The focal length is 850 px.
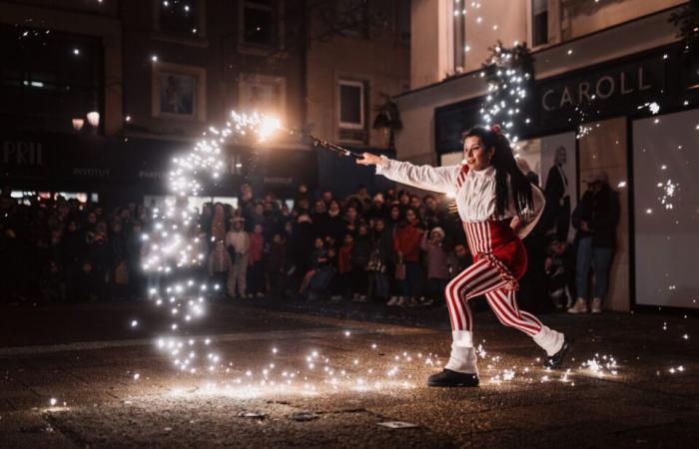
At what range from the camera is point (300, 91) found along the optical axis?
27.8 meters

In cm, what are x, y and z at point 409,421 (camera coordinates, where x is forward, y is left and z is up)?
(494, -35, -115)

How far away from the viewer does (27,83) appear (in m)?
23.5

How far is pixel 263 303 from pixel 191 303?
1312 millimetres

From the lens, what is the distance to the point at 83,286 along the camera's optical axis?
16.5 metres

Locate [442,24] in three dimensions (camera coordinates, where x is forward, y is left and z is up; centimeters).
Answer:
(1748, -193, 414)

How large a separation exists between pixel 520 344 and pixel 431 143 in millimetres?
9352

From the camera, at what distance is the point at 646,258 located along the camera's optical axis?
12758 millimetres

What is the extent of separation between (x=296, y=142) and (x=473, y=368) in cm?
2239

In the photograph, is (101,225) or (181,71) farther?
(181,71)

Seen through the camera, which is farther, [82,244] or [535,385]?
[82,244]

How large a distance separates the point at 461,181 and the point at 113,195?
774 inches

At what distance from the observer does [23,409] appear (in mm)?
5375

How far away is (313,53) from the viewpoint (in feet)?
90.9

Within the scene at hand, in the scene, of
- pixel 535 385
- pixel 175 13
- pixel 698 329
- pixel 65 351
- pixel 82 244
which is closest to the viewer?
pixel 535 385

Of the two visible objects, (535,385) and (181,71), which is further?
(181,71)

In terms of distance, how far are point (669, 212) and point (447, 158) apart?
230 inches

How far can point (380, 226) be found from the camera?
15.4 meters

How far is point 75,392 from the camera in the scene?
6.00m

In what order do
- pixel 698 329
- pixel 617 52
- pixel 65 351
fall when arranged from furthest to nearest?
pixel 617 52, pixel 698 329, pixel 65 351

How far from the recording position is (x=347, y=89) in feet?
93.9

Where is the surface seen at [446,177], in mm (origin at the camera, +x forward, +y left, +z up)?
(6906, -796, 388)

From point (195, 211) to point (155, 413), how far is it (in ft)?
40.8
